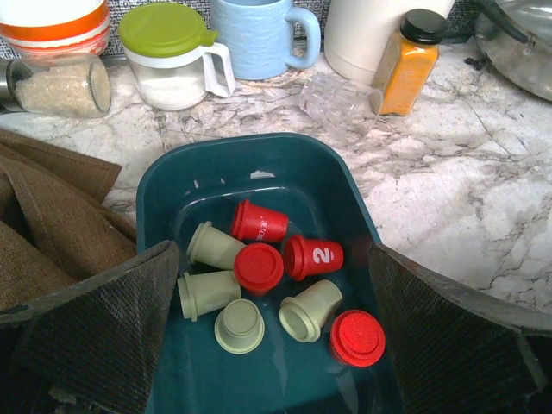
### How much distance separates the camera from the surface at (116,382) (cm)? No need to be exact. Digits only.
10

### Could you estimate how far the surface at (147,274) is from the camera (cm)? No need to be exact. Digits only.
12

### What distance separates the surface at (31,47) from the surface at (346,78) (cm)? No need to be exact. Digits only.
35

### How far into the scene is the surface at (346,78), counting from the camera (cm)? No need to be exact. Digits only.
43

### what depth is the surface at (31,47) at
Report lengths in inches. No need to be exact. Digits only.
13

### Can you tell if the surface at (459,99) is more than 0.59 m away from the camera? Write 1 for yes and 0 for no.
0

